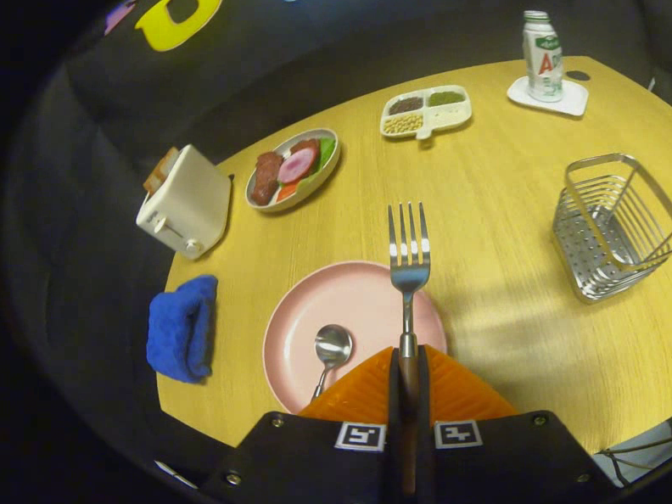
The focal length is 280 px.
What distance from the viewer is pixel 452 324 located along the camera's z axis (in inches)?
8.65

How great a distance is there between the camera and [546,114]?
10.62 inches

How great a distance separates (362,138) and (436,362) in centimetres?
42.2

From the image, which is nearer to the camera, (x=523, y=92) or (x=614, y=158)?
(x=614, y=158)

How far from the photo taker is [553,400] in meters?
0.138

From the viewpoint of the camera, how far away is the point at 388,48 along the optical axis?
0.417 m

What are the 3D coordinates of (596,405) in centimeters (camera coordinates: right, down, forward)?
(19.0, 15.0, 11.1)

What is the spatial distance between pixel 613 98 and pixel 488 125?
0.858 feet

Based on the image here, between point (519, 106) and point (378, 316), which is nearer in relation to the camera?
point (378, 316)

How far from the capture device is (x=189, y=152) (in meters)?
0.460

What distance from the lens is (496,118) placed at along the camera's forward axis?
1.023 feet

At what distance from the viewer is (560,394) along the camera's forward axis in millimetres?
137

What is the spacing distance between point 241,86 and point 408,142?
45.4cm

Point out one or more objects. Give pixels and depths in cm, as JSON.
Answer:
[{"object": "divided tray", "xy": [425, 111], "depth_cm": 38.1}, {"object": "pink plate", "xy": [353, 299], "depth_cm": 27.4}, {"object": "silver spoon", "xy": [330, 347], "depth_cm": 25.7}, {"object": "food dish", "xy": [294, 168], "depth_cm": 42.9}, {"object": "white toaster", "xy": [185, 202], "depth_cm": 40.9}, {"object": "bottle", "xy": [543, 58], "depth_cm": 20.9}]

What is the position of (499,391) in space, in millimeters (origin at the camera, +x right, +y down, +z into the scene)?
(121, 133, 169)

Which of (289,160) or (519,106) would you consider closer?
(519,106)

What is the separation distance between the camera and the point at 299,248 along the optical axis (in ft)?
1.199

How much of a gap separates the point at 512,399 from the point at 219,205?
537mm
